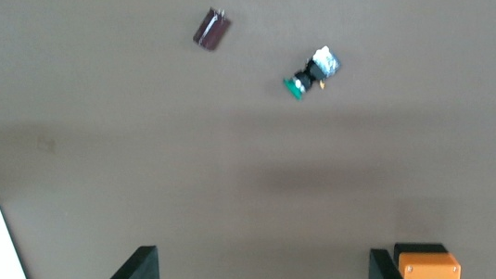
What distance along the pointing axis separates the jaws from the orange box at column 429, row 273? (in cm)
32 cm.

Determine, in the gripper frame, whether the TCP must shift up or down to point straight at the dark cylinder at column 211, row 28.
Up.

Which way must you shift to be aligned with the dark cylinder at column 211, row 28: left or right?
Left.

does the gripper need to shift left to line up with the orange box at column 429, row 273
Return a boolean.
False

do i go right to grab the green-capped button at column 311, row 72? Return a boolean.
True

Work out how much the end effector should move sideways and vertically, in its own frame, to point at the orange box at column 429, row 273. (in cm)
21 cm right, then 19 cm down.

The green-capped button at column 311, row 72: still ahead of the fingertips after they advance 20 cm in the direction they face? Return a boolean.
True

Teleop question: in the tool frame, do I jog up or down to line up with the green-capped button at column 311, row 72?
Up.

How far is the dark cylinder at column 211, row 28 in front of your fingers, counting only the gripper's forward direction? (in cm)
34 cm.

